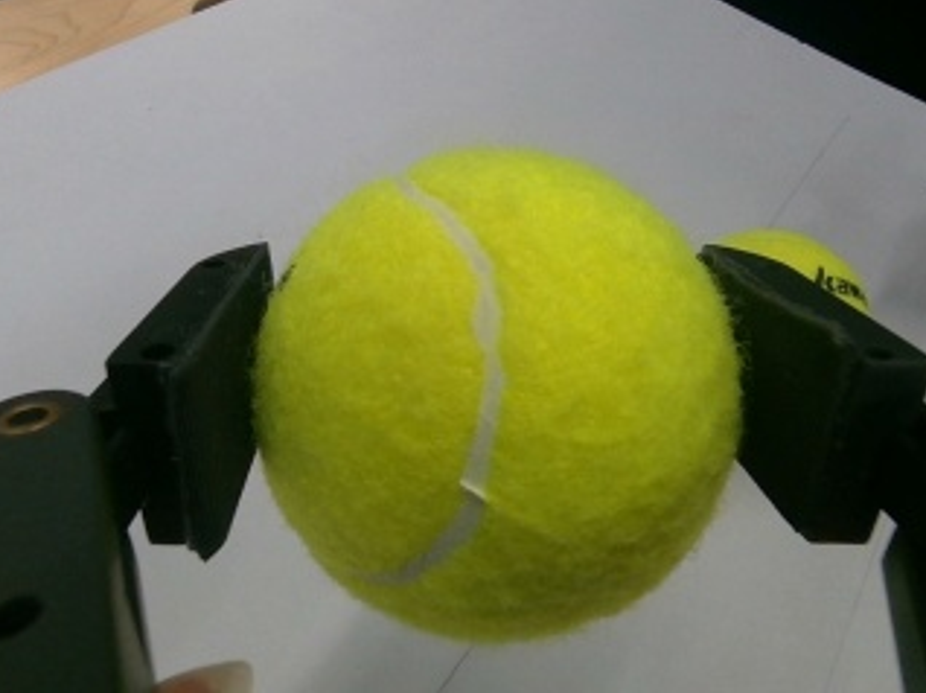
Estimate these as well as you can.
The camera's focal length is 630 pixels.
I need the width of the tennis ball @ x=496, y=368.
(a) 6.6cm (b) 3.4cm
a

